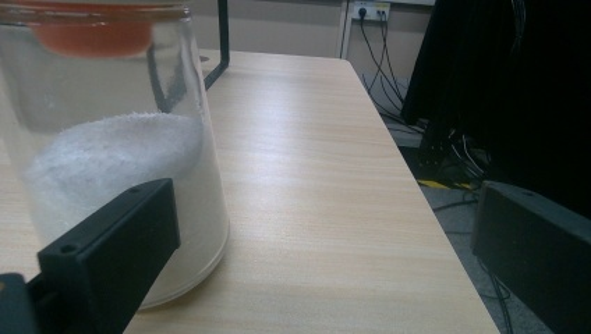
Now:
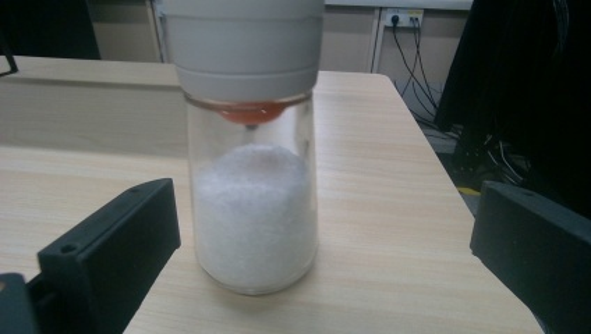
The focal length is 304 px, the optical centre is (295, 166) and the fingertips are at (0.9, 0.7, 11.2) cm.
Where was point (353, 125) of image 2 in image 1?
[304, 107]
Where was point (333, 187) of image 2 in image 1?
[269, 171]
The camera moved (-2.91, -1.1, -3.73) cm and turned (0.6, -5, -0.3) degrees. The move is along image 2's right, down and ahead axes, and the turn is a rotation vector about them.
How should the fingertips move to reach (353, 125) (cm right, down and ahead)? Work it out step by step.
In image 1: (304, 107)
Lens distortion: small
Without the rotation = (304, 107) rotated by (-0.6, 5, 0.3) degrees = (331, 110)
Shift in x = 331 - 353 = -22 px
Pixels from centre = 331 - 295 = 36 px
Depth = (focal length · move right - pixels from centre · move ahead) / shift = (304 · (-2.91) - 36 · (-3.73)) / (-22) = (-884.64 - (-134.28)) / (-22) = -750.36 / (-22) = 34.1 cm
Right of the camera = (x - centre x) · depth / focal length = (353 - 295) · 34.1 / 304 = 6.5 cm
Down from the camera = (y - centre y) · depth / focal length = (125 - 166) · 34.1 / 304 = -4.6 cm
Offset = (right, down, depth) - fingertips = (6.5, -4.6, 34.1) - (0.9, 0.7, 11.2) = (5.6, -5.3, 22.9) cm
Between the fingers? no
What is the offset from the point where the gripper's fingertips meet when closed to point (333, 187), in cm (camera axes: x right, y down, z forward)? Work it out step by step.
In image 1: (269, 171)
Lens distortion: small
Without the rotation = (269, 171) rotated by (-0.6, 5, 0.3) degrees = (296, 174)
Shift in x = 296 - 333 = -37 px
Pixels from centre = 296 - 295 = 1 px
Depth = (focal length · move right - pixels from centre · move ahead) / shift = (304 · (-2.91) - 1 · (-3.73)) / (-37) = (-884.64 - (-3.73)) / (-37) = -880.91 / (-37) = 23.8 cm
Right of the camera = (x - centre x) · depth / focal length = (333 - 295) · 23.8 / 304 = 3.0 cm
Down from the camera = (y - centre y) · depth / focal length = (187 - 166) · 23.8 / 304 = 1.6 cm
Offset = (right, down, depth) - fingertips = (3.0, 1.6, 23.8) - (0.9, 0.7, 11.2) = (2.1, 0.9, 12.6) cm
Between the fingers? no
